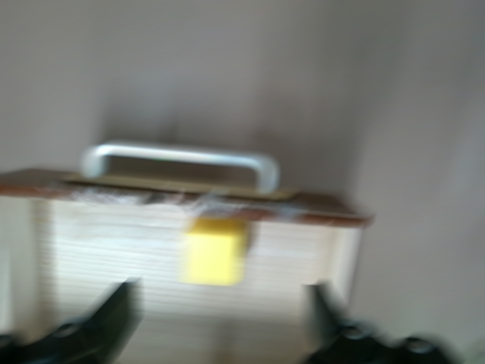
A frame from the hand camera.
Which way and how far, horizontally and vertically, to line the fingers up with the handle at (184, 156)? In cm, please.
Correction is 4.2 centimetres left and 7.2 centimetres up.
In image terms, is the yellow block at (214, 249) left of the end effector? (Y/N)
Y
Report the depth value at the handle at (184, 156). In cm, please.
26.2 centimetres, roughly.
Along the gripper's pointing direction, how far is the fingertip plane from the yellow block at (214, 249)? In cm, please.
9.7 centimetres or so.
